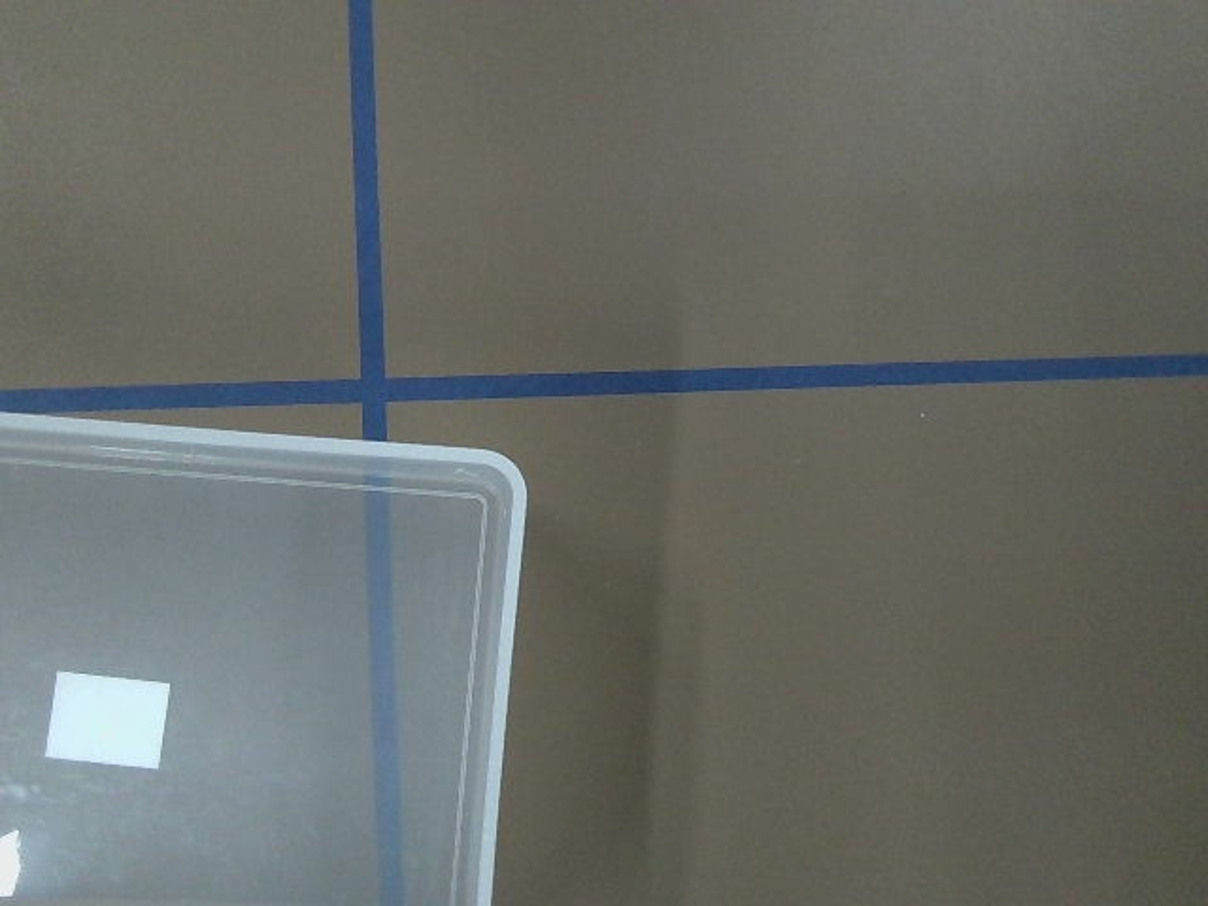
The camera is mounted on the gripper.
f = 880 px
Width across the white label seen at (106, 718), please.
44mm.
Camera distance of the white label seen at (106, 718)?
355mm.
